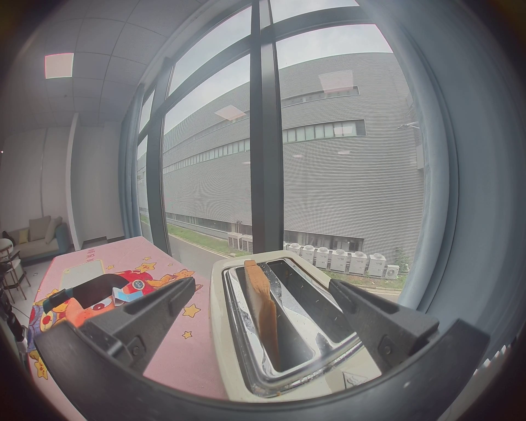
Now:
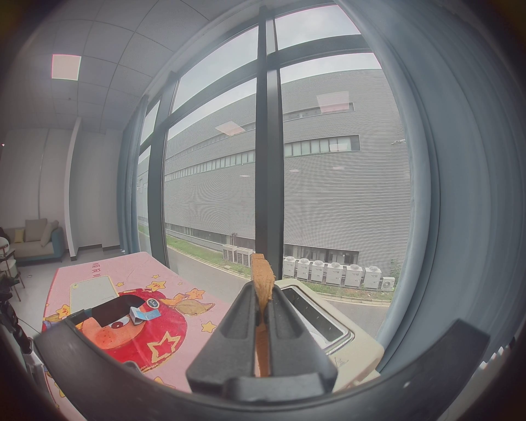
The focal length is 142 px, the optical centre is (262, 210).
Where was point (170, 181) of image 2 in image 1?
[173, 172]
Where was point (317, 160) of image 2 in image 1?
[322, 145]
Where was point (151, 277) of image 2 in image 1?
[142, 259]
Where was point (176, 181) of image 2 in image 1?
[179, 171]
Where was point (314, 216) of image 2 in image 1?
[316, 202]
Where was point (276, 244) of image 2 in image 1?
[274, 232]
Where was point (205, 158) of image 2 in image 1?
[207, 146]
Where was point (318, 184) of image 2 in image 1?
[321, 169]
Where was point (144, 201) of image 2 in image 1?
[146, 191]
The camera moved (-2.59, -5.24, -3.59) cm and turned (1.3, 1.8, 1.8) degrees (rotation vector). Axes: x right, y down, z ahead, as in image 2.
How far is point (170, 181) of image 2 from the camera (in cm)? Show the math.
Match in image 1: (173, 172)
Lens distortion: too large to triangulate
Depth by eye: about 133.2 cm
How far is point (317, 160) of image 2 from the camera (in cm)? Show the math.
Match in image 1: (322, 145)
Lens distortion: too large to triangulate
Depth by eye: about 58.7 cm
